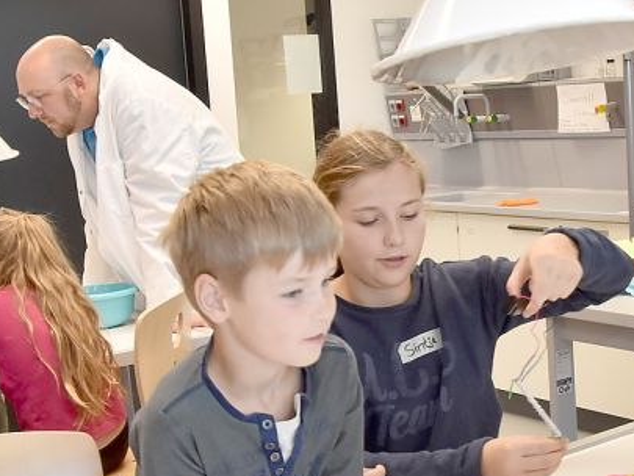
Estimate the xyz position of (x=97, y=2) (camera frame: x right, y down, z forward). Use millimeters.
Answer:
(-1004, -1093, 5462)

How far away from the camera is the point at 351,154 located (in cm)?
176

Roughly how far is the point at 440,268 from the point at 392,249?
0.52 feet

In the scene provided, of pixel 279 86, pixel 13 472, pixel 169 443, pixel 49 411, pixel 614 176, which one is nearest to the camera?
pixel 169 443

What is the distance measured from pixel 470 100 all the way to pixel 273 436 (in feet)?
14.7

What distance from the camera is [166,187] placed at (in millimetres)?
3352

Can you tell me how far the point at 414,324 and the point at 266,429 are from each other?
0.43m

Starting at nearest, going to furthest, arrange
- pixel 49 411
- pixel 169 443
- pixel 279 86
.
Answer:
pixel 169 443
pixel 49 411
pixel 279 86

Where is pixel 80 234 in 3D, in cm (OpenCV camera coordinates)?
(-108, -2, 544)

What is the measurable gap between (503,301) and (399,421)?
260 mm

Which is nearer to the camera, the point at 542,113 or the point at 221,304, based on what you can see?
the point at 221,304

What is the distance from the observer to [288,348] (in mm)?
1334

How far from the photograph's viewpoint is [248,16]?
645cm

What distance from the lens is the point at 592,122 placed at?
5002mm

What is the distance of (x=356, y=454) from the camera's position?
1418 mm

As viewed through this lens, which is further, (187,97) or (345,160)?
(187,97)

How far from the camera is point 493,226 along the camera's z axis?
15.8ft

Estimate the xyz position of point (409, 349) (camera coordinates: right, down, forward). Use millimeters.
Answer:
(139, 167, 1706)

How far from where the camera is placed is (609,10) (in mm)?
660

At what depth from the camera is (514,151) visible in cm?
554

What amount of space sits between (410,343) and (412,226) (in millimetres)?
179

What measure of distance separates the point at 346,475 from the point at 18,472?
1.59 feet

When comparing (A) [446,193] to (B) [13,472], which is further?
(A) [446,193]
